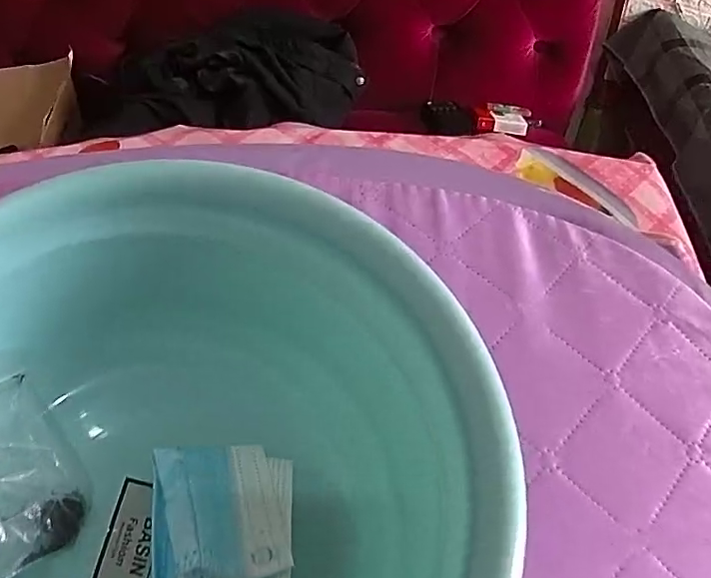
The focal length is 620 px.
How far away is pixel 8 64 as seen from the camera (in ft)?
2.964

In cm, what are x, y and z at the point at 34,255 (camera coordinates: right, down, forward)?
(-13.6, -2.0, 24.0)

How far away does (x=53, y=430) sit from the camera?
0.254 meters

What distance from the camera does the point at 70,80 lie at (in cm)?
88.4

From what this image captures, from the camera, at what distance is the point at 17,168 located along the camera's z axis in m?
0.376

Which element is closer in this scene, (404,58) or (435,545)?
(435,545)

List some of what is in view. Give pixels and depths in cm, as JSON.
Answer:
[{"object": "turquoise basin", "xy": [436, 382], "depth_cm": 20.0}]

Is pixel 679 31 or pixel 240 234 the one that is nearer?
pixel 240 234

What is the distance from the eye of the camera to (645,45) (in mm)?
1056

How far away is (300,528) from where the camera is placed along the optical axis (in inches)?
9.47

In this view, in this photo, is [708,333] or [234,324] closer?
[234,324]

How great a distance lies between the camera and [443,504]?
7.28 inches

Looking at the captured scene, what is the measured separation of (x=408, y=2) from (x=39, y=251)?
2.817 feet

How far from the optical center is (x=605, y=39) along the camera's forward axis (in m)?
1.157

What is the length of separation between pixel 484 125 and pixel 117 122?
0.583 meters

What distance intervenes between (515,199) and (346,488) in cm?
22.1

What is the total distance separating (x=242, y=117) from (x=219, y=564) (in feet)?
2.297

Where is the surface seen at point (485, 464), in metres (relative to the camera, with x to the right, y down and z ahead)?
(0.040, 0.050, 0.174)
